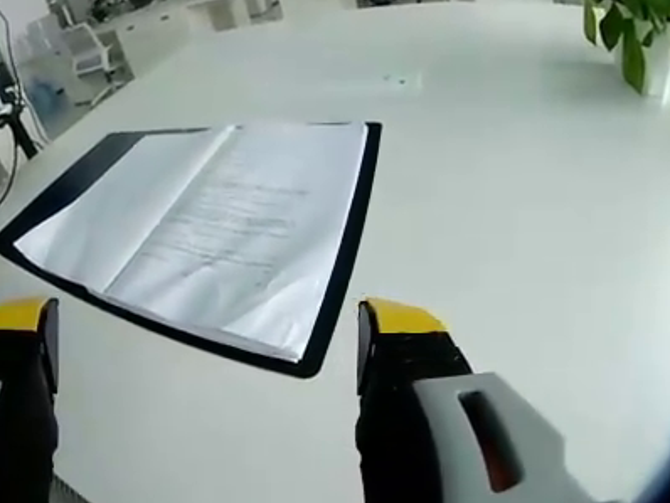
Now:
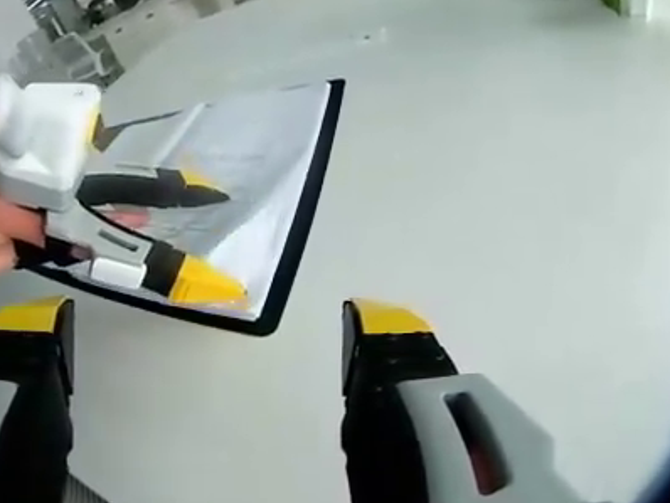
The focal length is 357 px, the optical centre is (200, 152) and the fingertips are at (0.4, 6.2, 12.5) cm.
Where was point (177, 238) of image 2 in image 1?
[211, 266]
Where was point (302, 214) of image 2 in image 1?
[342, 259]
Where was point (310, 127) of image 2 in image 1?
[349, 168]
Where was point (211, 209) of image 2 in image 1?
[247, 239]
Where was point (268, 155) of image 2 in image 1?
[307, 191]
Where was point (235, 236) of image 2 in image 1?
[273, 273]
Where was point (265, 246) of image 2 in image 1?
[304, 288]
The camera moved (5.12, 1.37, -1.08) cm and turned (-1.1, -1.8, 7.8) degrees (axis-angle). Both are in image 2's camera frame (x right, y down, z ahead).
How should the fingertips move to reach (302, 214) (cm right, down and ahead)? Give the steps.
Same point in image 1: (342, 259)
Lens distortion: too large to triangulate
Depth ≈ 26.9 cm
Right of the camera ≈ 8.0 cm
Down from the camera ≈ 4.9 cm
From the fingertips = (right, down, depth) − fingertips = (8.0, 4.9, 26.9) − (0.4, 6.2, 12.5) = (7.6, -1.3, 14.4) cm
If I closed now, would that point be between the fingertips? no
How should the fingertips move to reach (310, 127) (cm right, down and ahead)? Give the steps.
Same point in image 1: (349, 168)
Lens distortion: too large to triangulate
Depth ≈ 35.5 cm
Right of the camera ≈ 11.4 cm
Down from the camera ≈ -2.6 cm
From the fingertips = (right, down, depth) − fingertips = (11.4, -2.6, 35.5) − (0.4, 6.2, 12.5) = (11.0, -8.8, 23.0) cm
If I closed now, would that point be between the fingertips? no
